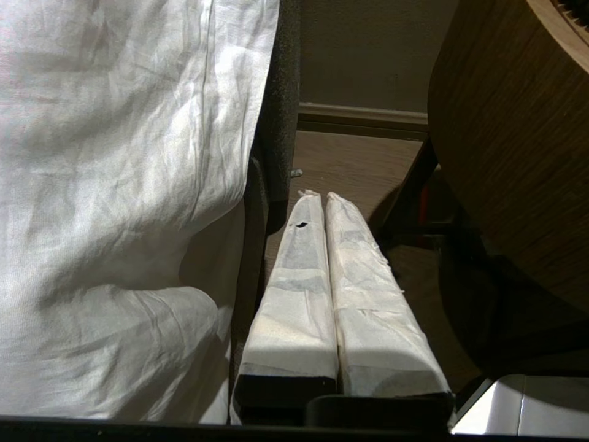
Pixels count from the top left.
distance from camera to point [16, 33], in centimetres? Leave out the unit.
13.4
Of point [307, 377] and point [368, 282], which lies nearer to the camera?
point [307, 377]
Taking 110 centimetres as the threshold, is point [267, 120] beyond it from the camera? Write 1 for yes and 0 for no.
0
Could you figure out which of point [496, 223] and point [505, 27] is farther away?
point [496, 223]
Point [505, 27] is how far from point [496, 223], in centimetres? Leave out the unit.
13.4
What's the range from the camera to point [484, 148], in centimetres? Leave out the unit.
28.3
